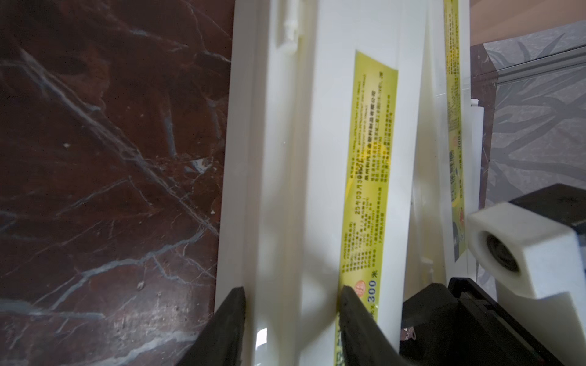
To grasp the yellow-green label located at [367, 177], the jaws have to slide right.
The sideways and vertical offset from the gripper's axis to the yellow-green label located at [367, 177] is 35 mm right and 46 mm up.
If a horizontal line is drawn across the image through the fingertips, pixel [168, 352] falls below it.
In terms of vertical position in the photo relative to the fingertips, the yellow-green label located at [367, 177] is further up.
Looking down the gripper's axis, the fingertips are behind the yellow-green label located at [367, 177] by 24 mm.
